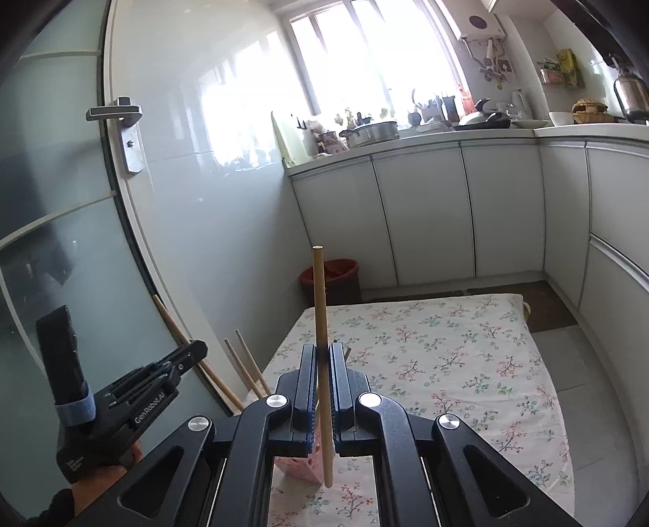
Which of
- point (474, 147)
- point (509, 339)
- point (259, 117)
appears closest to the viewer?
point (509, 339)

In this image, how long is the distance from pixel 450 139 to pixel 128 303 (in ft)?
3.874

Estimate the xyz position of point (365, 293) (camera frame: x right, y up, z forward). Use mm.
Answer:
(211, -152, 1296)

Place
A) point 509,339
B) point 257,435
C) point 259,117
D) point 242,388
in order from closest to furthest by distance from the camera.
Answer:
point 257,435, point 509,339, point 242,388, point 259,117

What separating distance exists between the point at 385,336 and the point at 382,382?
14.2cm

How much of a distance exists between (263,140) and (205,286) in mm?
701

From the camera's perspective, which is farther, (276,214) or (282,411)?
(276,214)

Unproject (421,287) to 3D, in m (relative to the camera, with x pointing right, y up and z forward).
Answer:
(0.483, -0.115, 1.192)

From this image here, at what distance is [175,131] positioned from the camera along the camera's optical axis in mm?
553

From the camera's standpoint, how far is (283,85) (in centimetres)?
123.2

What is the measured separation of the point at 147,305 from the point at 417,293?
1.152m

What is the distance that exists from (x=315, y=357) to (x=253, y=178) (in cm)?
91.6

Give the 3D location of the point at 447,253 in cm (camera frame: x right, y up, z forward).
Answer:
(57.0, 5.7, 108.5)

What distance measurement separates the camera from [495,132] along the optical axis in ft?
2.616

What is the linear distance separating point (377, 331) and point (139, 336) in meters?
0.510

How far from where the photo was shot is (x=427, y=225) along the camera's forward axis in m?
1.069

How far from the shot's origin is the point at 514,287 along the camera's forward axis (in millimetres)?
1020

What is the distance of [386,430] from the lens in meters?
0.059

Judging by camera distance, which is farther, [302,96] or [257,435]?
[302,96]

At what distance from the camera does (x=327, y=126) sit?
1543 mm

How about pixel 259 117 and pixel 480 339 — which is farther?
pixel 259 117

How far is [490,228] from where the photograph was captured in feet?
3.188

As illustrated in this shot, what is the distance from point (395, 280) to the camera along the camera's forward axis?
122.0 cm
